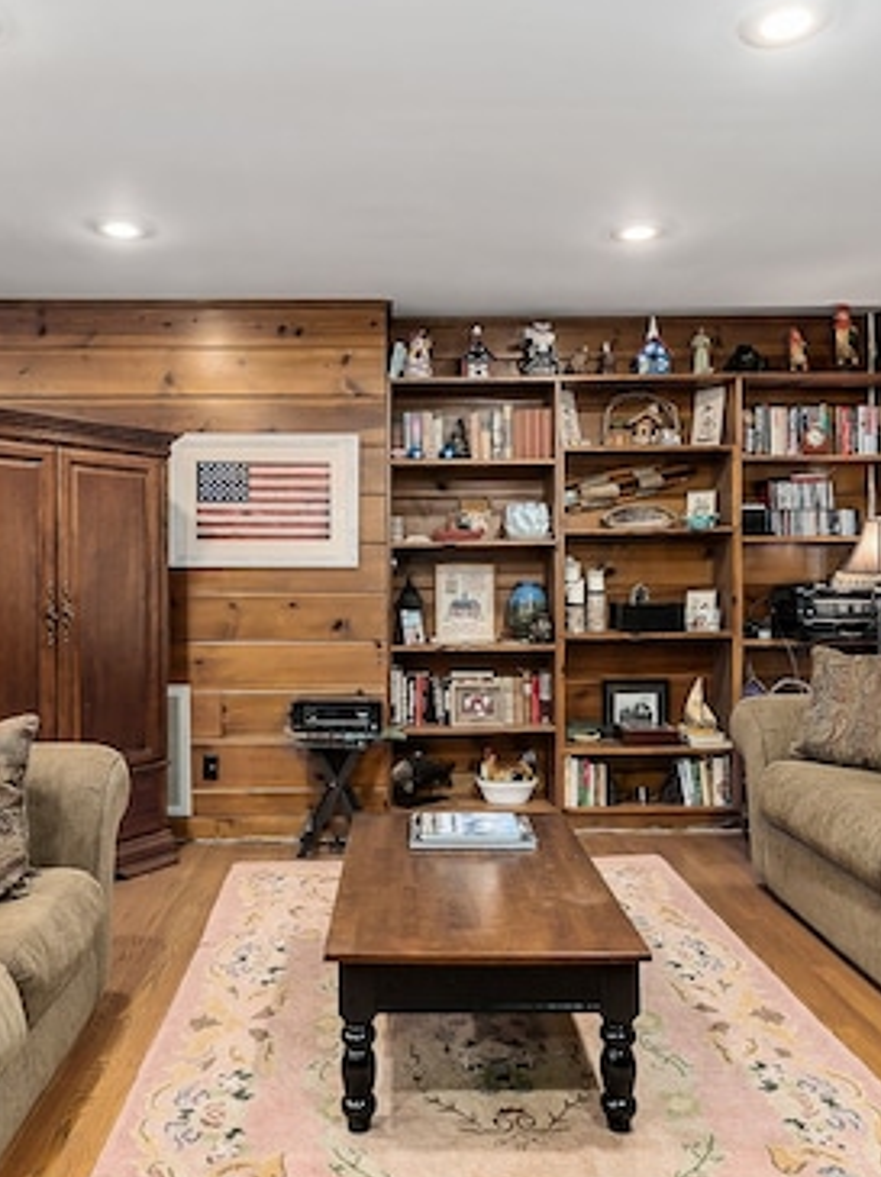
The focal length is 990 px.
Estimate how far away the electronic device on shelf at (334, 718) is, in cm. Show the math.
Endpoints: (287, 718), (383, 718)
Actual span ≈ 40.0 cm
Span in the image = 383 − 287 = 96 px
Distance from the camera = focal length × actual span ÷ span in the image = 990 × 40.0 ÷ 96 = 412.5 cm
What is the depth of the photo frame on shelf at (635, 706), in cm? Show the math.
Endpoints: (602, 705), (669, 705)
Actual span ≈ 31.3 cm
Span in the image = 669 − 602 = 67 px
Distance from the camera = focal length × actual span ÷ span in the image = 990 × 31.3 ÷ 67 = 462.5 cm
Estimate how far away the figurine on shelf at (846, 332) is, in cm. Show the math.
Endpoints: (846, 305), (848, 369)
Actual span ≈ 29.9 cm
Span in the image = √((848 − 846)² + (369 − 305)²) = 64 px
Distance from the camera = focal length × actual span ÷ span in the image = 990 × 29.9 ÷ 64 = 462.5 cm
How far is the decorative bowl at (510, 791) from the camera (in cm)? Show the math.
Endpoints: (476, 786), (537, 786)
Actual span ≈ 26.8 cm
Span in the image = 537 − 476 = 61 px
Distance from the camera = focal length × actual span ÷ span in the image = 990 × 26.8 ÷ 61 = 435.0 cm
